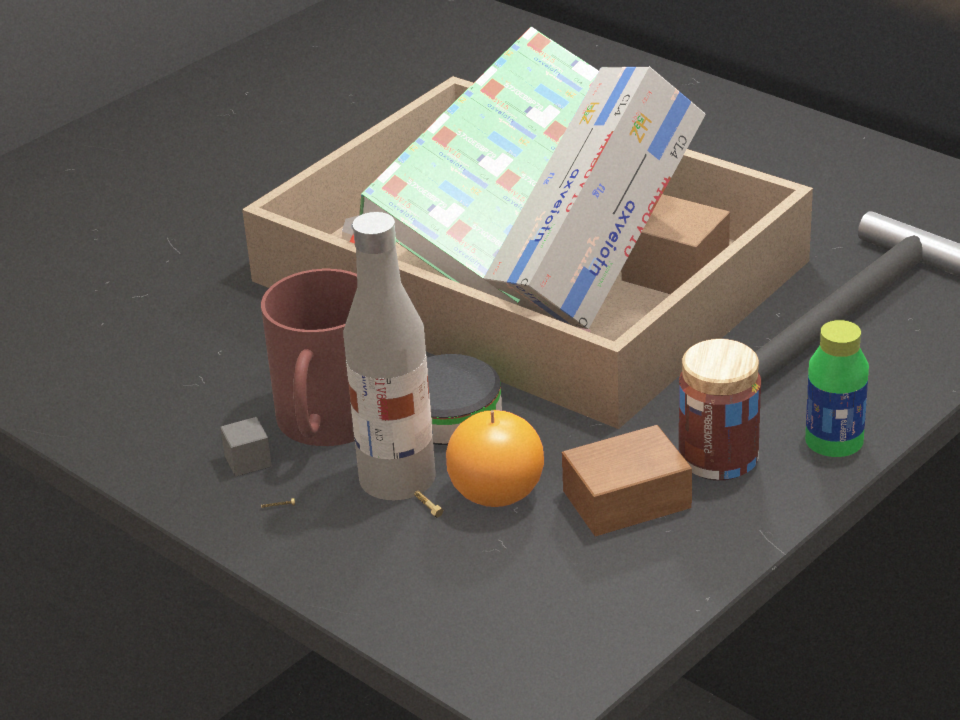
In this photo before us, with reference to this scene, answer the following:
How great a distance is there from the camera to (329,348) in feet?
5.195

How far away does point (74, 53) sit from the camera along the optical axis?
208.6 centimetres

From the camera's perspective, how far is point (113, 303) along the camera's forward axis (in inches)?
71.89

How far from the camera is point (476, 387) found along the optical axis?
64.25 inches

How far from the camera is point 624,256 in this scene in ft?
5.471

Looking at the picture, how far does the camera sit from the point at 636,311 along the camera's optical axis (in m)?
1.767

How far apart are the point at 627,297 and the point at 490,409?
8.73 inches

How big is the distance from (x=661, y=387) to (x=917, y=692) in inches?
34.46

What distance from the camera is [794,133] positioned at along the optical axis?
6.618 ft

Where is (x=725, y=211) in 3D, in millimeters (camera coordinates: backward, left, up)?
(-1787, -214, 130)

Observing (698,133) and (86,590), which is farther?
(86,590)

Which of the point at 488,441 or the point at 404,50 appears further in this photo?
the point at 404,50

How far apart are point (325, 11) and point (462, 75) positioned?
233 millimetres

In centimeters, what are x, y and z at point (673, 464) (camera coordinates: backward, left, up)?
(-152.9, -14.5, -7.8)

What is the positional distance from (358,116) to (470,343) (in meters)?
0.475

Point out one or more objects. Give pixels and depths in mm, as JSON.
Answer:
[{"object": "box", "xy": [676, 244], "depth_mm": 1753}, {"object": "mug", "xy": [310, 354], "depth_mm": 1579}]

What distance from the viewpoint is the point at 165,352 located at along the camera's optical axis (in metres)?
1.758
